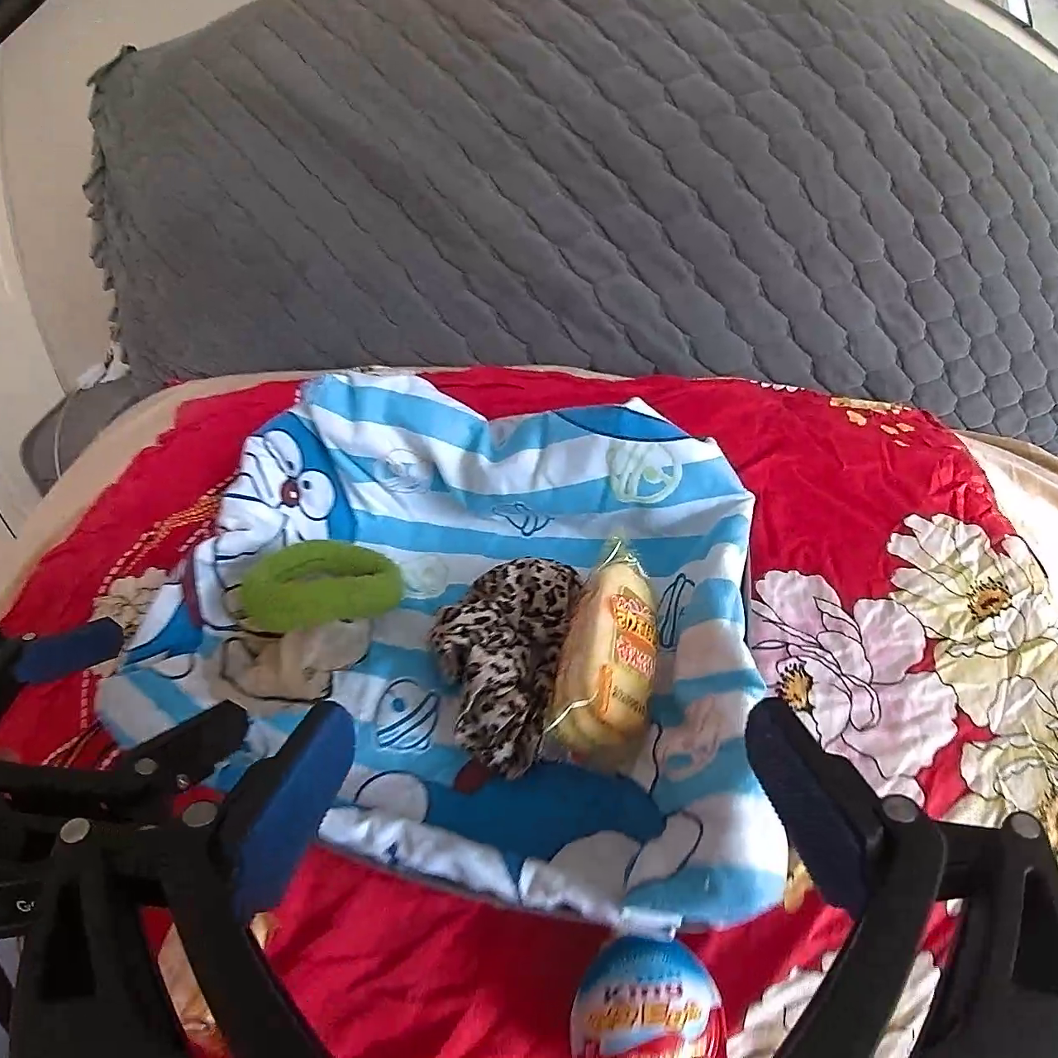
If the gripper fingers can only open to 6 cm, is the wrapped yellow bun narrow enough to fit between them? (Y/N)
Y.
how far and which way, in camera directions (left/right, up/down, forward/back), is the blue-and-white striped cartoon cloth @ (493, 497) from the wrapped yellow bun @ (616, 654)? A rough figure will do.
Left: 6 cm, up: 7 cm, forward: 8 cm.
